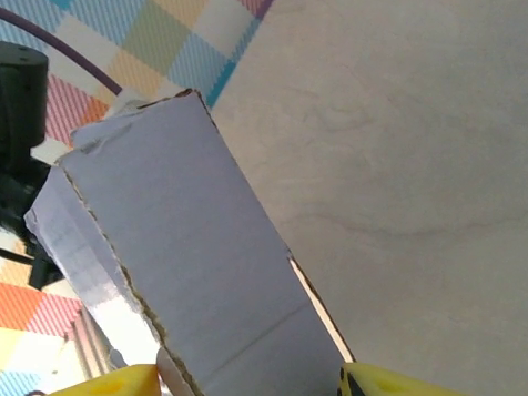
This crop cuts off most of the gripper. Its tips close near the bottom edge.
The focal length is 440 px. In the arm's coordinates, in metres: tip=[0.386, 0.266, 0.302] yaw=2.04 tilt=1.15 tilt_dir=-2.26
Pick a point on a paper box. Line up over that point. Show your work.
Paper box: at (149, 215)
Spot straight below the gripper: (248, 386)
Offset right in the picture ≈ 0.003 m
Offset up in the picture ≈ 0.028 m
Picture right, in the arm's axes = (cos(yaw), sin(yaw)) = (cos(2.04), sin(2.04)) = (-0.452, 0.892)
Picture up, in the arm's axes = (-sin(yaw), cos(yaw)) = (-0.892, -0.452)
Move = offset right × picture right + offset up × picture up = 0.003 × (-0.452, 0.892) + 0.028 × (-0.892, -0.452) = (-0.026, -0.010) m
New position = tip + move = (0.386, 0.266) + (-0.026, -0.010) = (0.360, 0.256) m
Distance to move = √((-0.026)² + (-0.010)²) = 0.028 m
Lined up to begin with (within 0.02 m)? 0.028 ≥ 0.02, so no
